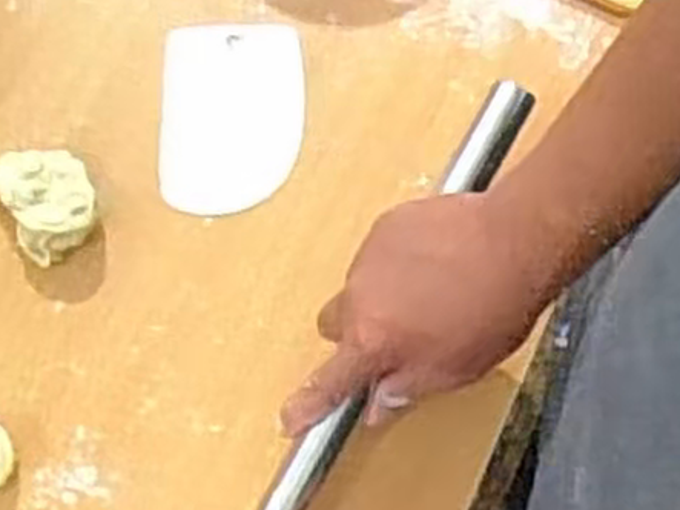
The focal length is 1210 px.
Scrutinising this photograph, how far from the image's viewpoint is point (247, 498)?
2.105 ft

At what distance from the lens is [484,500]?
0.65m

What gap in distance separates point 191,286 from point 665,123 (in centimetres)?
29.5

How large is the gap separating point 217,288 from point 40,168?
0.12m

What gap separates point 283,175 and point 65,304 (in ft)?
0.47

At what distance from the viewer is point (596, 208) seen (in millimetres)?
512

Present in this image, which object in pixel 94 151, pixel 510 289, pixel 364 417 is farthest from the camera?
pixel 94 151

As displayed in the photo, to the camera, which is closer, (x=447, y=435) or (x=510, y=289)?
(x=510, y=289)

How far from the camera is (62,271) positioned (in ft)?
2.20

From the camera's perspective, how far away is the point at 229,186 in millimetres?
690

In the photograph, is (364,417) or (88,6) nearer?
(364,417)

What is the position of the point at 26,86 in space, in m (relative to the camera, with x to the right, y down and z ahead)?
(-0.183, -0.098, 0.704)

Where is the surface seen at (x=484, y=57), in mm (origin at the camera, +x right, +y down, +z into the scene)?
(85, -116, 711)

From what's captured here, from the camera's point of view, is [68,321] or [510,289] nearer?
[510,289]

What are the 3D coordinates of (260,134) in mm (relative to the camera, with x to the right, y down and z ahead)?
(-46, -69, 696)

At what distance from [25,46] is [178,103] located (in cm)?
9.9

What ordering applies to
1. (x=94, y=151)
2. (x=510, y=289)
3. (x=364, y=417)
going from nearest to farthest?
(x=510, y=289) → (x=364, y=417) → (x=94, y=151)

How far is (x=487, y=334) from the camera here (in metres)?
0.56

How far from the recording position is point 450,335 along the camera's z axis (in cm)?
55.9

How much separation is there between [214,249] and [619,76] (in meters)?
0.27

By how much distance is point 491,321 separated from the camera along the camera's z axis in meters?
0.56

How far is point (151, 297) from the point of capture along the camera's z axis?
0.67 meters

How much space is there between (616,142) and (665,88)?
0.03m
